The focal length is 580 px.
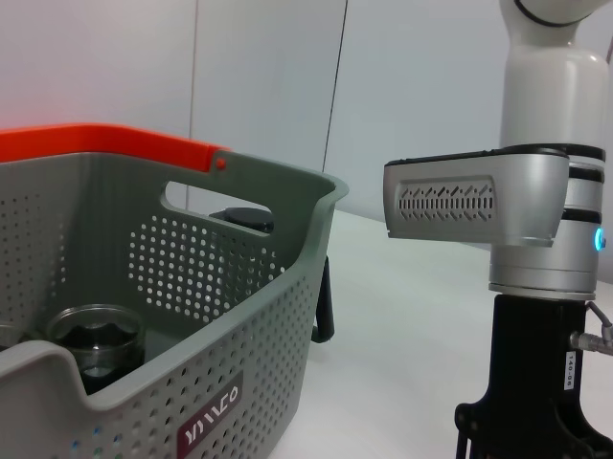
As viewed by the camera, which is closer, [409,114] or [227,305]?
[227,305]

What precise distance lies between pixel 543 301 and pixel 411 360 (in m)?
0.28

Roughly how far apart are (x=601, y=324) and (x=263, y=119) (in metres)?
0.49

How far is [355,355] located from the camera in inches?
22.21

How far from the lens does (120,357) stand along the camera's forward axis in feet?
1.48

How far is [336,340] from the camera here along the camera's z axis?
585 mm

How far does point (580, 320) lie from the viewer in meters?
0.30

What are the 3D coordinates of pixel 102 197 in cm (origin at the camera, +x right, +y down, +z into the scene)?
(-17.3, -3.2, 51.3)

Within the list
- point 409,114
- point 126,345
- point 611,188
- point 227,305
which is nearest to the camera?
point 126,345

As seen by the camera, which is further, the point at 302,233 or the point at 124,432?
the point at 302,233

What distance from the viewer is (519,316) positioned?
0.30 metres

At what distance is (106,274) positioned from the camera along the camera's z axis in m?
0.53

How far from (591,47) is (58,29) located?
2.167 ft

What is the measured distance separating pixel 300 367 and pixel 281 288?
12.2 centimetres

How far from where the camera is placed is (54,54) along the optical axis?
1.551ft

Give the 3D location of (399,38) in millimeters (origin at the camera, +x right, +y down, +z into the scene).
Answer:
(153, -300, 900)

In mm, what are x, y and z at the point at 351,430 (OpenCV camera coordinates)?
(40, 155, 461)

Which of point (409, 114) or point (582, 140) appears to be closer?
point (582, 140)

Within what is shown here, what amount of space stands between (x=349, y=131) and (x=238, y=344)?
716mm

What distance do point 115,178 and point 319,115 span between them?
49.9 centimetres

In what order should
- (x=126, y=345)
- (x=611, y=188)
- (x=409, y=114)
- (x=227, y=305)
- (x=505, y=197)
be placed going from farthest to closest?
(x=409, y=114), (x=611, y=188), (x=227, y=305), (x=126, y=345), (x=505, y=197)

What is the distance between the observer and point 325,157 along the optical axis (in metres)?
1.01

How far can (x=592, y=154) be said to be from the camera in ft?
1.00
